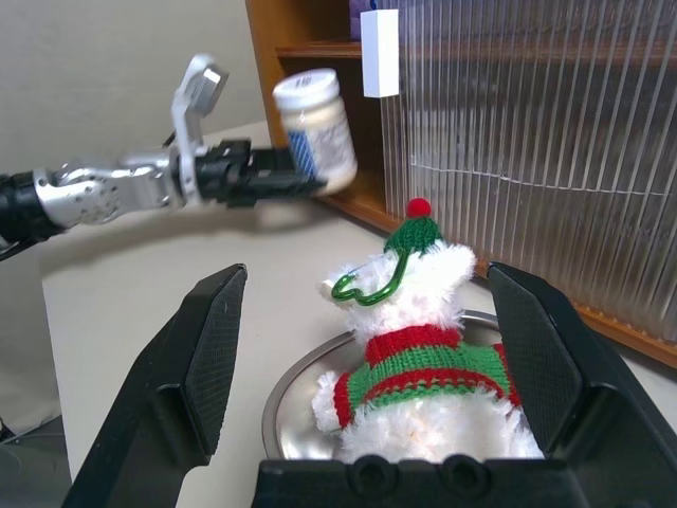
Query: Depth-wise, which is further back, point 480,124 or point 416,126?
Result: point 416,126
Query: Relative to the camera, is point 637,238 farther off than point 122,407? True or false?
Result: true
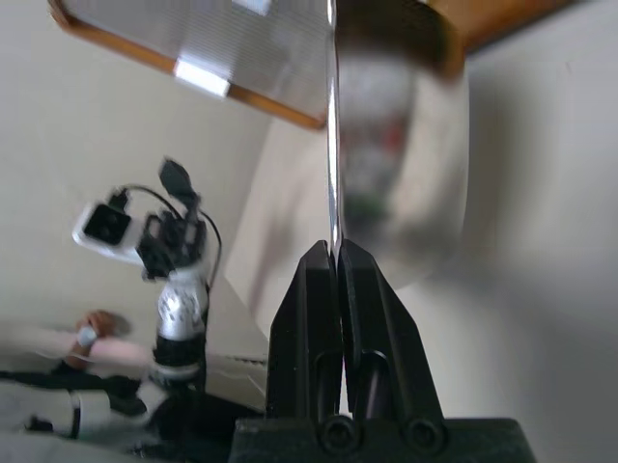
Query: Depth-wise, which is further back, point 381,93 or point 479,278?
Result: point 479,278
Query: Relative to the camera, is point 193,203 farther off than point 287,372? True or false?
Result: true
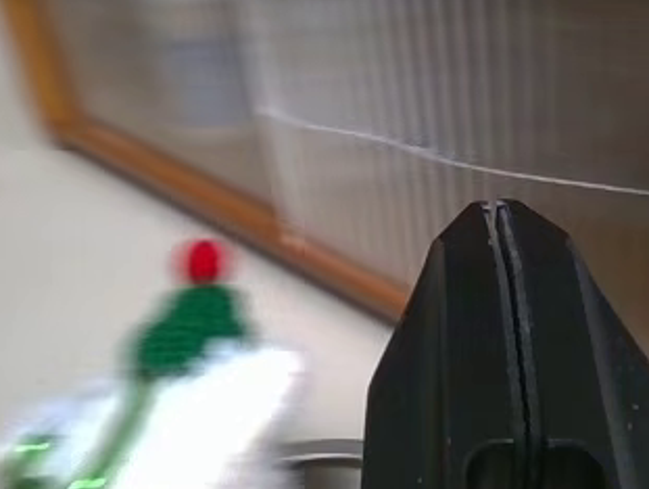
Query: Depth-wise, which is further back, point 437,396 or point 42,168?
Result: point 42,168
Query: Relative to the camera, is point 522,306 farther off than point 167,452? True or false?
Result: false
